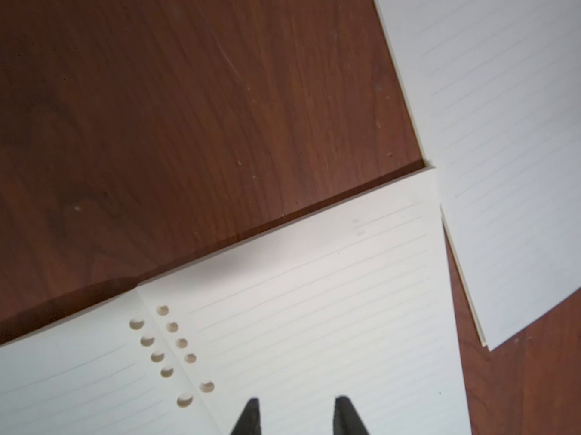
From the end effector fingertips to the page at pixel [311, 315] it is 0.06 m.
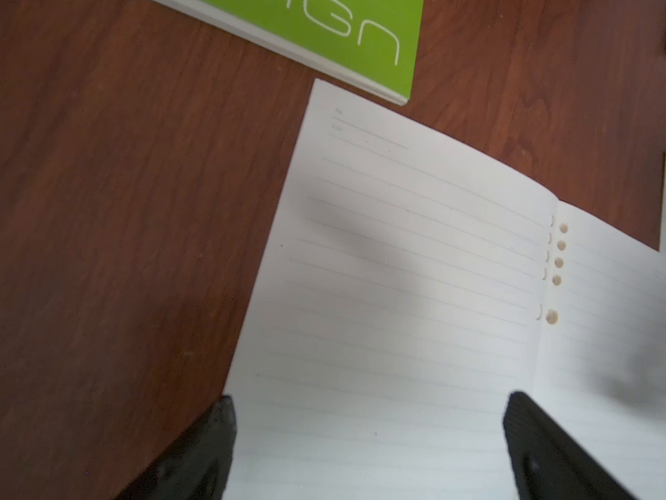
From the end effector fingertips to the page at pixel [386, 351] it is 0.04 m.
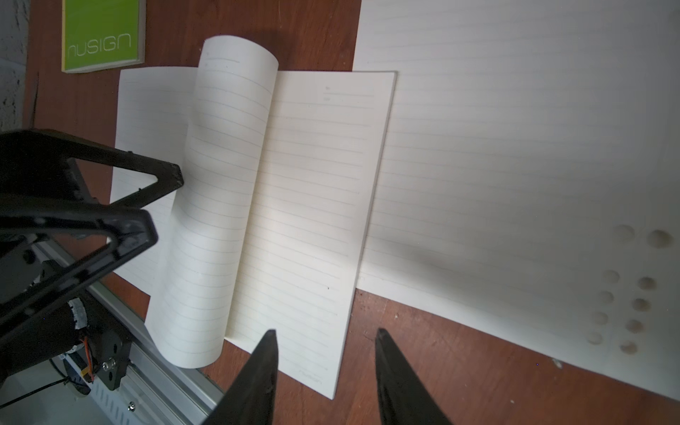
From the end effector fingertips to the page at pixel [187, 313] it is 0.12 m.
